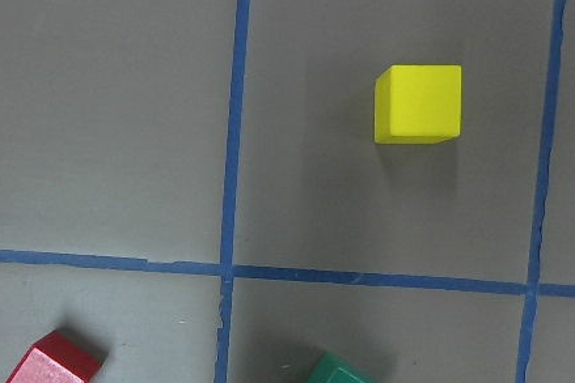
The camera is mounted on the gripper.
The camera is forty-eight centimetres above the tabletop.
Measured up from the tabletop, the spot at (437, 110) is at five centimetres.
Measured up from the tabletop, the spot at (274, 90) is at zero centimetres.
